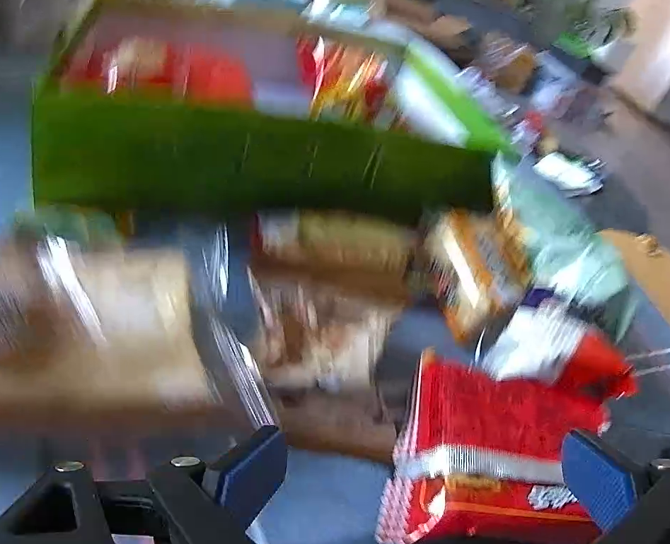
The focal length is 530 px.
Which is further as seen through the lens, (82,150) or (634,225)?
(634,225)

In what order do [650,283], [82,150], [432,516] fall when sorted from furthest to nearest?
1. [650,283]
2. [82,150]
3. [432,516]

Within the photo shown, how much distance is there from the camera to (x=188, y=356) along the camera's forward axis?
0.18 m

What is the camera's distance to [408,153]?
0.28m

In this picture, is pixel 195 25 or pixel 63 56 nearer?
pixel 63 56

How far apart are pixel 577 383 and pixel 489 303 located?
0.06 meters

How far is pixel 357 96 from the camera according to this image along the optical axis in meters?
0.33

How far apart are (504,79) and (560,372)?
2.62 metres

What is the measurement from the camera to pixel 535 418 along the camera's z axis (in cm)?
17.4

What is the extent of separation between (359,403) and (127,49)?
25.1 cm

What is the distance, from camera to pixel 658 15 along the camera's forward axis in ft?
10.42

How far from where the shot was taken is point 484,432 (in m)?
0.16

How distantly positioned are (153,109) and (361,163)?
0.11 meters

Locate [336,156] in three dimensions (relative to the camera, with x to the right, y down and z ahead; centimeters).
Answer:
(0.0, -6.0, 27.3)

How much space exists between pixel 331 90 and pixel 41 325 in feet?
0.83

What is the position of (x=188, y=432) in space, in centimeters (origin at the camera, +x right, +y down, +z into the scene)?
(-5.4, 5.6, 17.9)

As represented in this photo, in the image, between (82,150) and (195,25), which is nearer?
(82,150)

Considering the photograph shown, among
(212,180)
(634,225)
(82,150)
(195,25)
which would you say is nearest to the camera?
(82,150)

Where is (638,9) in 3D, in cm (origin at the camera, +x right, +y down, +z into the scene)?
(217.3, -205.4, 315.8)

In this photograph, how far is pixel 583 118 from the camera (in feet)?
8.50

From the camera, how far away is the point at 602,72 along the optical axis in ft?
7.71

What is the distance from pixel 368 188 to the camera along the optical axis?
0.955ft

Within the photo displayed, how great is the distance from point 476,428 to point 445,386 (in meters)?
0.02
